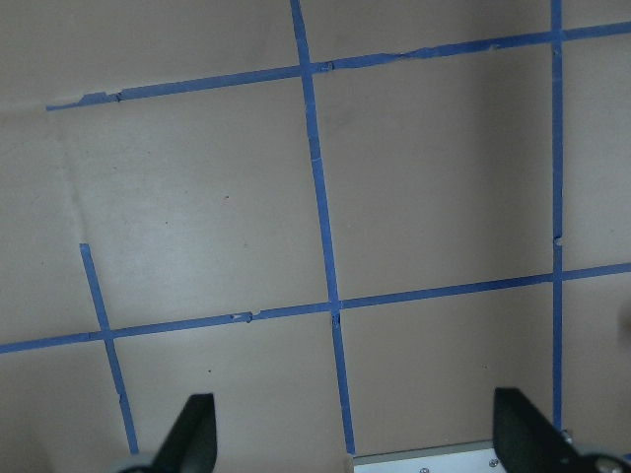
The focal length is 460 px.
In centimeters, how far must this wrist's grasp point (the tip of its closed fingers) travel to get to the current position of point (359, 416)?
39.5

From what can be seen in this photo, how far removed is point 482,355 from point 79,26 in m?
0.526

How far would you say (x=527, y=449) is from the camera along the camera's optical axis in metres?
0.121

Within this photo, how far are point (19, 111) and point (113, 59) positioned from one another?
10.7 cm

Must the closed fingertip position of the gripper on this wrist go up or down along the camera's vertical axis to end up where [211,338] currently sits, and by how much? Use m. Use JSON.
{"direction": "down", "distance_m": 0.053}

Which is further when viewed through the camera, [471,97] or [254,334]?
[254,334]

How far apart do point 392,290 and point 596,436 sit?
309 millimetres

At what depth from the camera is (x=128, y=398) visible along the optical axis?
515 mm

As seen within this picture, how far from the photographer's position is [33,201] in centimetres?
46.0

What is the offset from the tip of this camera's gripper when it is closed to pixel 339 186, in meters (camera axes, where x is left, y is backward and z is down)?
(-0.010, -0.302, -0.108)

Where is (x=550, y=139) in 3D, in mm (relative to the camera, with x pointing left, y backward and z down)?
(-231, -454, -96)

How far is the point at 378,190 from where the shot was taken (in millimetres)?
463

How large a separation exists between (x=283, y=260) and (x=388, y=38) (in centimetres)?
23.9

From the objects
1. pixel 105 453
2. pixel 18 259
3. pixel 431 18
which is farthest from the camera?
pixel 105 453

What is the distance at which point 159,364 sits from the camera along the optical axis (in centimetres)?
50.5

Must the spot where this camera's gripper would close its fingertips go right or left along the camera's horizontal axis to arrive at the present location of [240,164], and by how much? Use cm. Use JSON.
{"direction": "left", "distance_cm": 8.9}

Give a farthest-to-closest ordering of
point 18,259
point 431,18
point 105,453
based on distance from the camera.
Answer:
point 105,453, point 18,259, point 431,18

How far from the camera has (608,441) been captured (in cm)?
53.9

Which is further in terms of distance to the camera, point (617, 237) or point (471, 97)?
point (617, 237)

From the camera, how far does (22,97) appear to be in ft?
1.431

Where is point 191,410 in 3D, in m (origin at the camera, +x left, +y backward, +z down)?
(0.036, -0.133, 0.050)

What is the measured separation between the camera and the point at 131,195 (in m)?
0.460

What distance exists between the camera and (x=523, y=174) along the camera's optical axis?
1.515 feet

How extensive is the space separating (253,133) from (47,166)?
0.207 metres

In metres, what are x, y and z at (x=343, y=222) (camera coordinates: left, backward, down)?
(-0.027, -0.471, -0.015)

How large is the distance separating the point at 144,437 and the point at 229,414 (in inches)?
4.05

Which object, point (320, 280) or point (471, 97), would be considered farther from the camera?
point (320, 280)
